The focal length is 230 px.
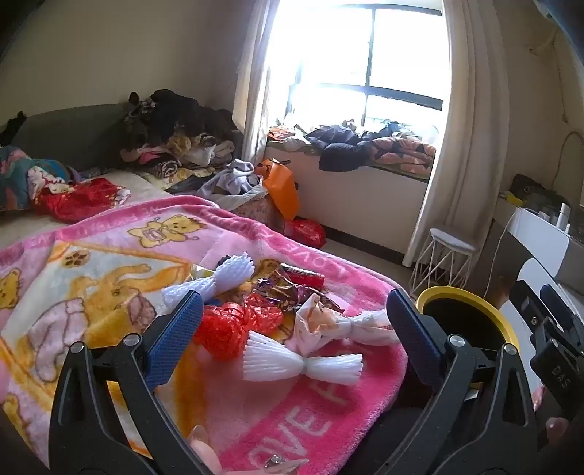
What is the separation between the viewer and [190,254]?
0.466 meters

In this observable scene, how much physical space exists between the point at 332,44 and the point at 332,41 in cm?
4.1

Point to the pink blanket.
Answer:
(110, 256)

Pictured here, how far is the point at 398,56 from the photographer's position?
1.610 meters

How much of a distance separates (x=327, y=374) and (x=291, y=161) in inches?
70.74

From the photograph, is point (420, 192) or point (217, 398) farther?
point (420, 192)

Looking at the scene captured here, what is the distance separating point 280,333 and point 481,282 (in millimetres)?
1598

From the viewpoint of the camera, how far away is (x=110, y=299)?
0.282m

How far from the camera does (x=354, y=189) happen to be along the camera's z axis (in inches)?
63.96

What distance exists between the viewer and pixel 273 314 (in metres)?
0.318

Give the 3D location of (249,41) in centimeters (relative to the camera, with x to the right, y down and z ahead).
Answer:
(-39.7, -177.1, 149.9)

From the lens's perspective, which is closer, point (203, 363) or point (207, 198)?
point (203, 363)

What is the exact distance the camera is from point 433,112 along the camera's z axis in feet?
5.372

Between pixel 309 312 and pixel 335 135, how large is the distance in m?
1.631

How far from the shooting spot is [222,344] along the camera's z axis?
21.5 centimetres

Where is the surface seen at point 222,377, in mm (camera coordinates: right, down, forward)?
(-82, 172, 217)

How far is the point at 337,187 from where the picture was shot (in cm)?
169.3

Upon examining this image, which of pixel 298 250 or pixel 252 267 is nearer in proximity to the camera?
pixel 252 267
